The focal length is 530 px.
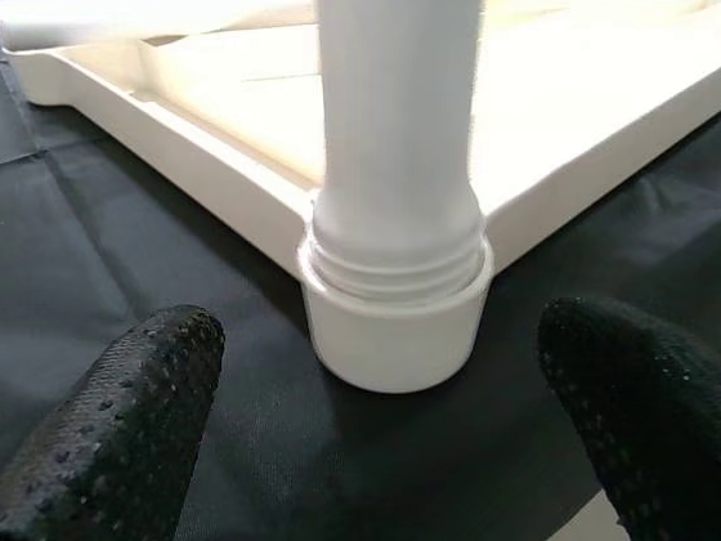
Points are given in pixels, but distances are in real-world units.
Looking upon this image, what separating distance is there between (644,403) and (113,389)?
0.233 feet

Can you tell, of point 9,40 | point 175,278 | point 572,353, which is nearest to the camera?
point 572,353

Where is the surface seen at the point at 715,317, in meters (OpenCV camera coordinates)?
(0.160, 0.021, 0.238)

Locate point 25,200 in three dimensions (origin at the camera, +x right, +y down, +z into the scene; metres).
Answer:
(-0.172, -0.036, 0.262)

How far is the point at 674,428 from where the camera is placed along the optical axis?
66 mm

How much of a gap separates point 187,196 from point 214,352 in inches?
7.45

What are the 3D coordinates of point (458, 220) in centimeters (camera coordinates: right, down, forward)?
(2.5, -1.3, 13.4)

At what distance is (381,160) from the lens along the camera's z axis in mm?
120

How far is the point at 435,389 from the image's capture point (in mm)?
170

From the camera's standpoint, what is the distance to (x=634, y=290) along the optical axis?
0.213 metres

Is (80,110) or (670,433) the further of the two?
(80,110)

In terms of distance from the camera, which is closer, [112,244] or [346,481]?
[346,481]

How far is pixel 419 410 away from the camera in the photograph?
0.165 metres

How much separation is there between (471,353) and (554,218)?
70 mm

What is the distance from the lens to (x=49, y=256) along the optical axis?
0.224 metres

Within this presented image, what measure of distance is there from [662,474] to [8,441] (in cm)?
16.6

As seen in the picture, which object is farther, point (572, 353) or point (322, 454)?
point (322, 454)

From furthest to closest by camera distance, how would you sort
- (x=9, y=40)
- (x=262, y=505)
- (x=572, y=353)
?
(x=9, y=40)
(x=262, y=505)
(x=572, y=353)

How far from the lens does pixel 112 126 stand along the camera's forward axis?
0.302 m

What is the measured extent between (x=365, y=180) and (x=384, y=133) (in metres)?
0.013

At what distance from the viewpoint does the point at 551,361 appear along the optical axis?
0.099 m

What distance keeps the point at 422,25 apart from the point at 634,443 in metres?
0.083

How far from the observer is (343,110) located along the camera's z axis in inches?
4.63
